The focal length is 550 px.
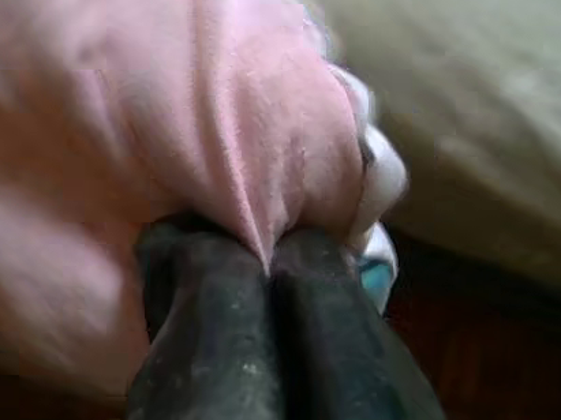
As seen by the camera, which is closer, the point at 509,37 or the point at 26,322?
the point at 26,322

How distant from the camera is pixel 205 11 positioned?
89 millimetres

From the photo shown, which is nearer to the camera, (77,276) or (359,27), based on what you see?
(77,276)

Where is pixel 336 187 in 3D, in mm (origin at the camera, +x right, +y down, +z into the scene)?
(9, -4, 92)

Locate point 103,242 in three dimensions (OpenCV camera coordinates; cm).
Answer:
(-3.4, 0.6, 10.0)

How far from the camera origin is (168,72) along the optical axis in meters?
0.085

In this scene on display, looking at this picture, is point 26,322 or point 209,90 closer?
point 209,90

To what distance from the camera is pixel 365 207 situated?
0.097m

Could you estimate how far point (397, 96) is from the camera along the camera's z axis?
16.24 inches

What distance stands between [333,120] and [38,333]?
7.0 cm

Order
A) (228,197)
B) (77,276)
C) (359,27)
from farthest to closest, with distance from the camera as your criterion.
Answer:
(359,27)
(77,276)
(228,197)

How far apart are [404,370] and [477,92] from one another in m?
0.423

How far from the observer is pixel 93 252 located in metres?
0.101

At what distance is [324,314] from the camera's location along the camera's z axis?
0.212 feet

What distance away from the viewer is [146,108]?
3.32 inches

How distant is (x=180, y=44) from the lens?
86 mm

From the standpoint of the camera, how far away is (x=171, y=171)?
0.273 feet

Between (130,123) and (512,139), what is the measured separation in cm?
45.1

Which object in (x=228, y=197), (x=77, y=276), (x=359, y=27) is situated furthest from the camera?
(x=359, y=27)

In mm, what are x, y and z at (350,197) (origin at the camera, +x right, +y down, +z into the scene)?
(12, -2, 94)

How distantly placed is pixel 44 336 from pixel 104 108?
4.8 cm

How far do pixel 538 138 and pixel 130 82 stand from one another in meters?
0.472

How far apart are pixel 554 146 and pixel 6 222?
495 mm
